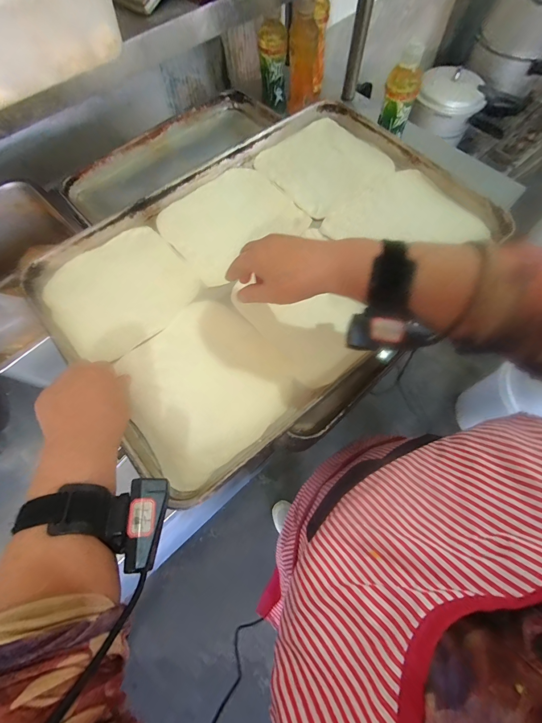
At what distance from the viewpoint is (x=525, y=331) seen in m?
0.25

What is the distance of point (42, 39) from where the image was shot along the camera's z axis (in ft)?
1.22

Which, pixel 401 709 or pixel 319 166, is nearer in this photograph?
pixel 401 709

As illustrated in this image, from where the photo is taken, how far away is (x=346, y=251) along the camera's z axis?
285mm

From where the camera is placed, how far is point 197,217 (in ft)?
1.59

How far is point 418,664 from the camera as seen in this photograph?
15.1cm

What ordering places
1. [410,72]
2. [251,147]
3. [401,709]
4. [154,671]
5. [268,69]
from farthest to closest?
[154,671] → [268,69] → [410,72] → [251,147] → [401,709]

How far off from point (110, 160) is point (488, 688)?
76.4 cm

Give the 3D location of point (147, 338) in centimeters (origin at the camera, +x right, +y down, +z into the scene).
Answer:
(-16.1, -3.0, 40.7)

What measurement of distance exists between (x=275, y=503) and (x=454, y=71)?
1.83 metres

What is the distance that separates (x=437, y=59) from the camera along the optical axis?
142.6 cm

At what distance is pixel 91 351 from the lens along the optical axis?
0.41 m

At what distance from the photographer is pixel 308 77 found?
0.79 m

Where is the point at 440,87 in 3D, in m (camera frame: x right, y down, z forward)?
(0.650, -1.055, 1.202)

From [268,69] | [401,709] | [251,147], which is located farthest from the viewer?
[268,69]

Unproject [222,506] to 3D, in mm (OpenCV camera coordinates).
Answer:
(-191, 565, 1222)

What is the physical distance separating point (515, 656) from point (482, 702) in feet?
0.08

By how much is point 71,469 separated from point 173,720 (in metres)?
1.26

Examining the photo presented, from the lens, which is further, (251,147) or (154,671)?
(154,671)

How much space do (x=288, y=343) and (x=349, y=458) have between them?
7.74 inches

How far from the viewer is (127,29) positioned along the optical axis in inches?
20.22

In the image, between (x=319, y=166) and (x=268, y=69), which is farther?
(x=268, y=69)

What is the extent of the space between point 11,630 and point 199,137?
71.9 cm
